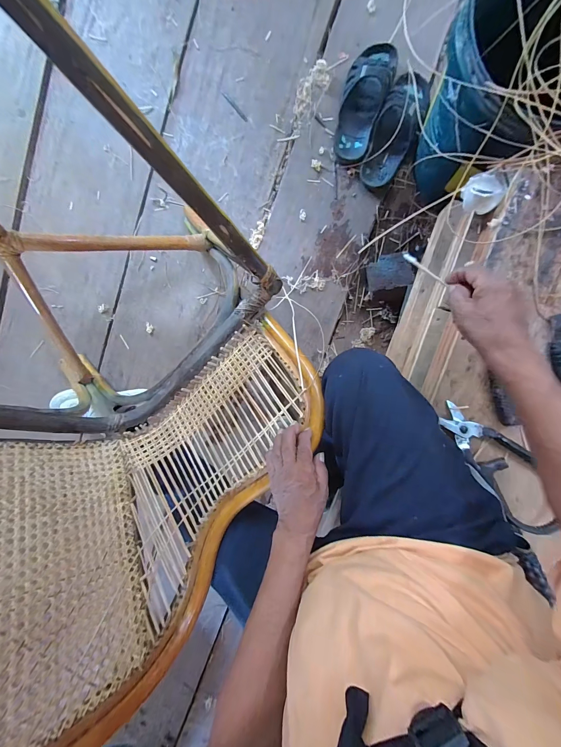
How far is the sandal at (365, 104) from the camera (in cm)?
66.3
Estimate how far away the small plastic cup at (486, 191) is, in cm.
42.9
